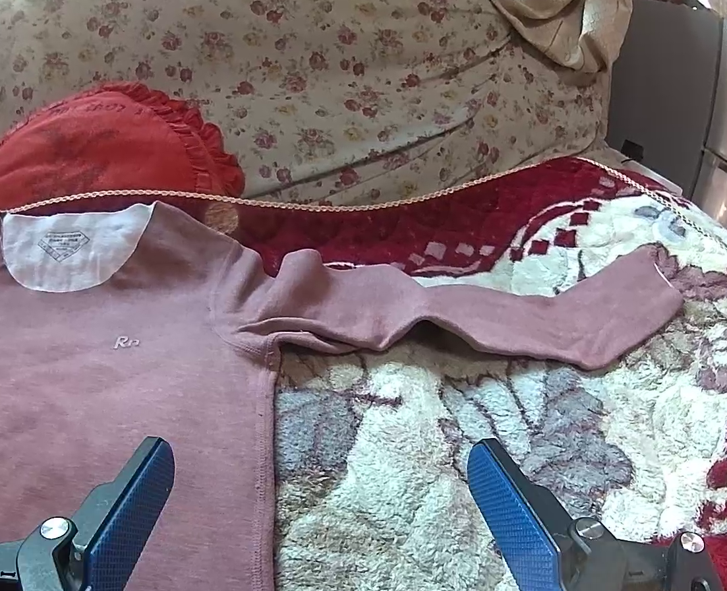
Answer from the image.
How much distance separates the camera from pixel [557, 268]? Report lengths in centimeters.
roughly 38.4 centimeters
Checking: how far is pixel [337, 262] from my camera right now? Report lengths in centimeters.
roughly 41.0 centimeters
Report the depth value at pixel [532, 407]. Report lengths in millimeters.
roughly 238 millimeters
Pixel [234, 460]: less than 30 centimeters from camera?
yes
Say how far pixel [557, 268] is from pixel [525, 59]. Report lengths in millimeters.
roughly 464 millimeters
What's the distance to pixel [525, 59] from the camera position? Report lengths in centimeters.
roughly 60.4 centimeters
